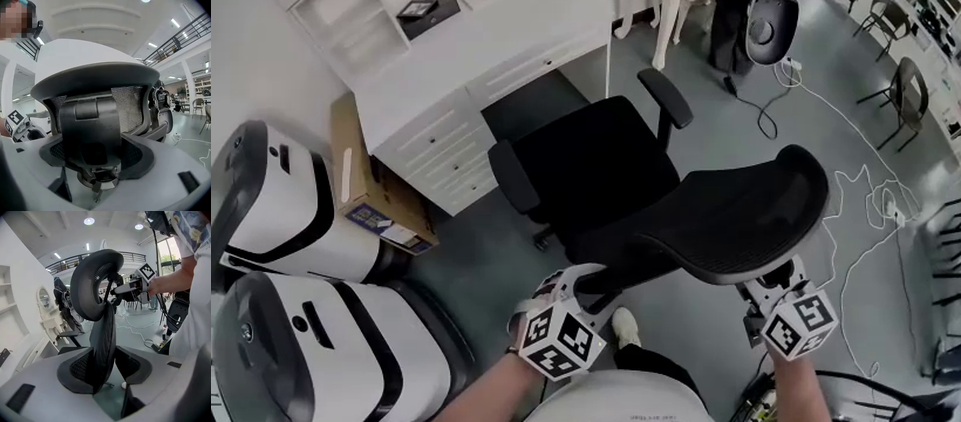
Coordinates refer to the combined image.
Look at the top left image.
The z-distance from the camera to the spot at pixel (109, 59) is 5.0 ft.
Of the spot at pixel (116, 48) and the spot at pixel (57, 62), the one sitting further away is the spot at pixel (116, 48).
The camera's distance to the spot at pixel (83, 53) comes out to 4.5 ft.
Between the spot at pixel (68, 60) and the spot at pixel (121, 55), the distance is 5.3 ft.
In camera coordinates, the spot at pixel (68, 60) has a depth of 4.2 ft.
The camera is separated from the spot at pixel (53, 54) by 3.9 ft.
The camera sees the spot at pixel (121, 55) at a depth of 5.4 ft.
